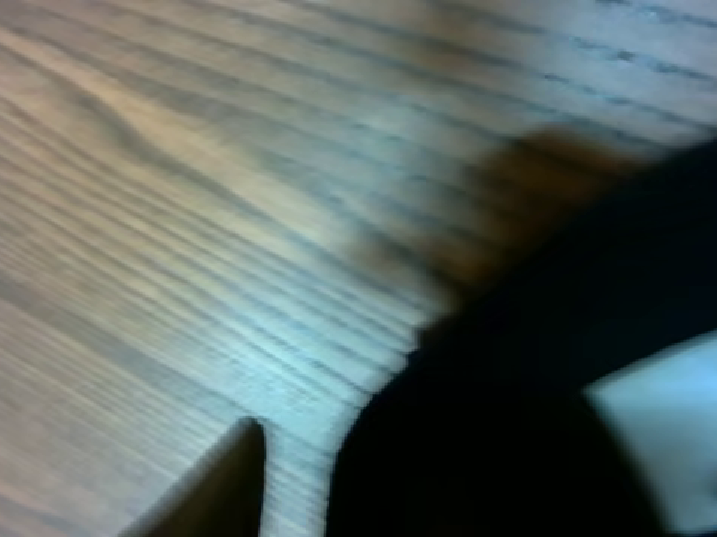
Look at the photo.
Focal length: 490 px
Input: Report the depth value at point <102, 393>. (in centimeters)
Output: 15.5 centimeters
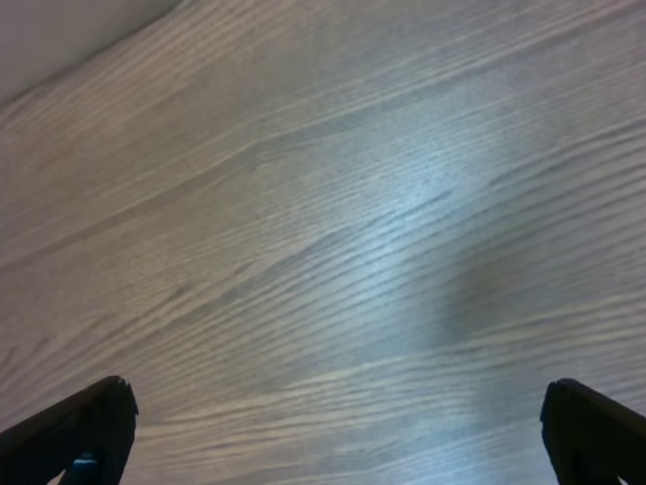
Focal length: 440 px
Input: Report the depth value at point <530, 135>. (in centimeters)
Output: 34.3 centimeters
